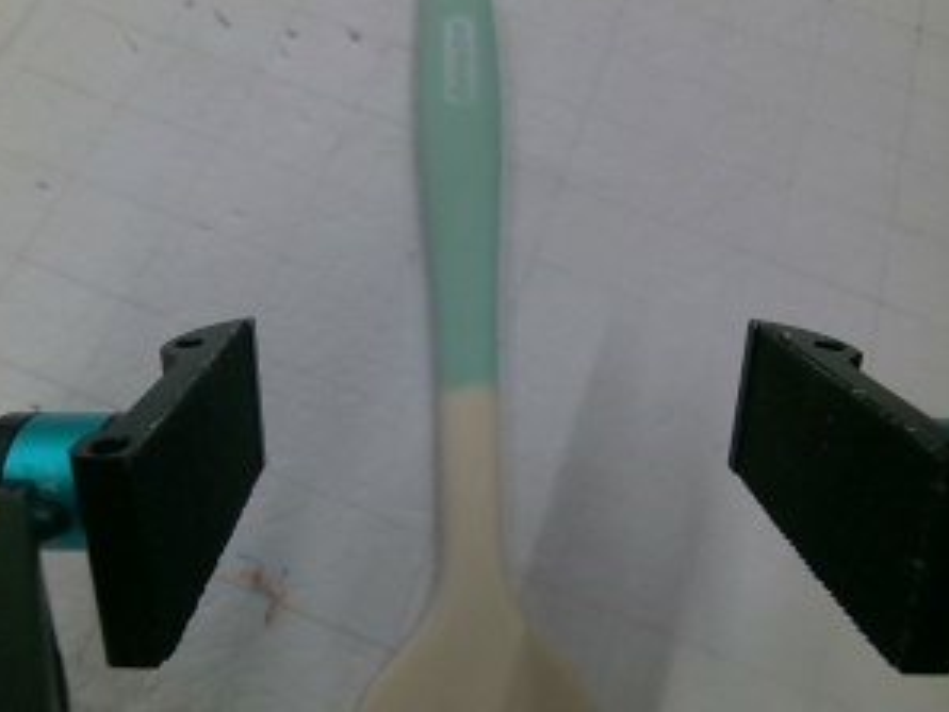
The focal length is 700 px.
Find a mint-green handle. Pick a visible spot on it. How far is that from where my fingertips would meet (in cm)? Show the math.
Where the fingertips would meet: at (490, 374), depth ~ 11.4 cm
Mint-green handle: at (458, 36), depth ~ 16.0 cm
Ahead = object depth - fingertip depth = 16.0 - 11.4 = 4.6 cm
Right of the fingertips ~ -0.3 cm
Down from the fingertips ~ -7.5 cm
Distance = sqrt(ahead**2 + right**2 + down**2) = sqrt(4.6**2 + (-0.3)**2 + (-7.5)**2) = 8.8 cm
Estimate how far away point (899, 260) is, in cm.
15.0
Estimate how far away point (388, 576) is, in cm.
12.0
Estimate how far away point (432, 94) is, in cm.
15.4
